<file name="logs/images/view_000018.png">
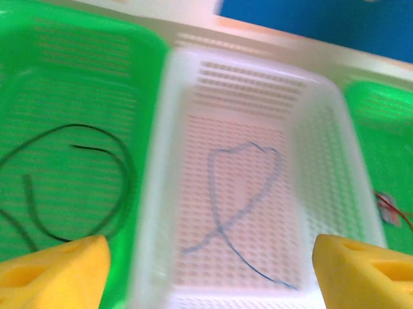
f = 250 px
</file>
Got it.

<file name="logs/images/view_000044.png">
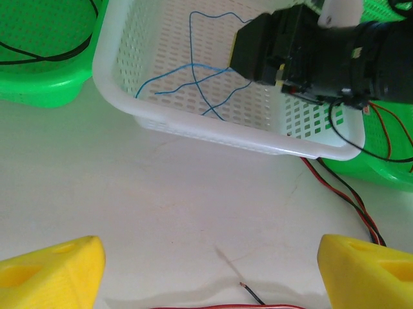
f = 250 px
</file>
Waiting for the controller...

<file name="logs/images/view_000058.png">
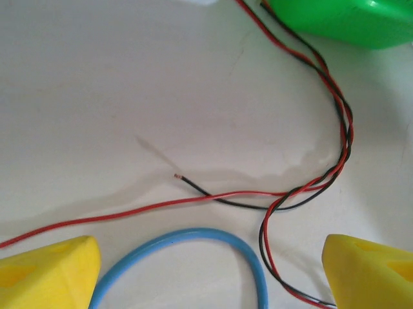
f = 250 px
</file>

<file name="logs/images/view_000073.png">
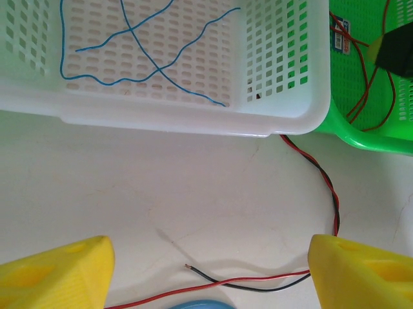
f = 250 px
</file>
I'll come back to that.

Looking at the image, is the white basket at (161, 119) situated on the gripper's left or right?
left
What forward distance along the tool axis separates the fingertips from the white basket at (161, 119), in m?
about 0.087 m
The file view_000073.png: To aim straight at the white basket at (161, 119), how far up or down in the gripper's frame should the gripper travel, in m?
up: 0.022 m
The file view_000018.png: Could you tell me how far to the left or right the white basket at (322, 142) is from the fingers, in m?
right: 0.170 m
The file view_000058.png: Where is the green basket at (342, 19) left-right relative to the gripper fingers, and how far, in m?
right: 0.122 m
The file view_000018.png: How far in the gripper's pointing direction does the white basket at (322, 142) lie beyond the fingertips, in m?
about 0.281 m
